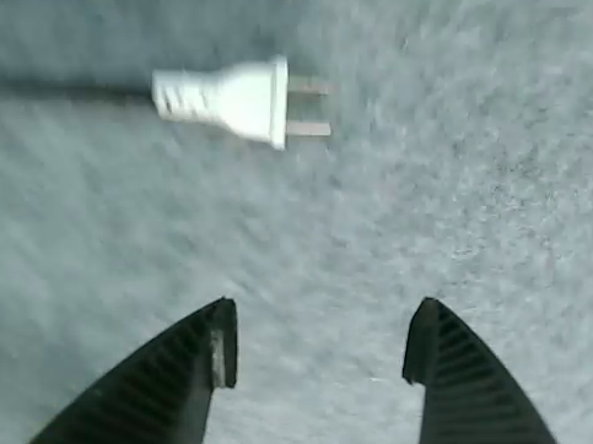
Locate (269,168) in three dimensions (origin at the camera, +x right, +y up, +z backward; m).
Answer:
(-0.009, 0.018, -0.189)

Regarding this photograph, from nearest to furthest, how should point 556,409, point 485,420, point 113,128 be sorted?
point 485,420 < point 113,128 < point 556,409

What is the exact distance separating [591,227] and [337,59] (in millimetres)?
108

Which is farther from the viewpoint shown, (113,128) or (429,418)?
(113,128)

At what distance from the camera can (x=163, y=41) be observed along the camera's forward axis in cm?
17.3

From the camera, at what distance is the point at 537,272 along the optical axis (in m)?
0.20

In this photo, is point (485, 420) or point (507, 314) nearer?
point (485, 420)

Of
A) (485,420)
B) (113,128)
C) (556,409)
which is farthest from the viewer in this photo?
(556,409)

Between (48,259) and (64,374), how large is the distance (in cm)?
4.9

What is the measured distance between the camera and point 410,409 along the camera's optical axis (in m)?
0.23

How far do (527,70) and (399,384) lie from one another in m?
0.12

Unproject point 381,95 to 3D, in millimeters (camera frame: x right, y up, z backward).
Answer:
(28, 41, -181)

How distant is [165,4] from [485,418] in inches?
5.69

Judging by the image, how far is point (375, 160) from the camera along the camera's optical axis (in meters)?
0.19

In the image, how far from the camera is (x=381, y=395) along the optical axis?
0.22 meters

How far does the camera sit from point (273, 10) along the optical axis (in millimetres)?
171

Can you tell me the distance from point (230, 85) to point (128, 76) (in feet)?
0.11

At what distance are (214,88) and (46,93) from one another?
0.180 feet

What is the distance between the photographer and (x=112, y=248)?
0.651ft

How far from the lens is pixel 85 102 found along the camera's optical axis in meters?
0.18

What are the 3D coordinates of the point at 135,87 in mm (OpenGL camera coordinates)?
(-52, 43, -178)

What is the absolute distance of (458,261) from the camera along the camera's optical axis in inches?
7.99

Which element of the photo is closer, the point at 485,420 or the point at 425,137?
the point at 485,420
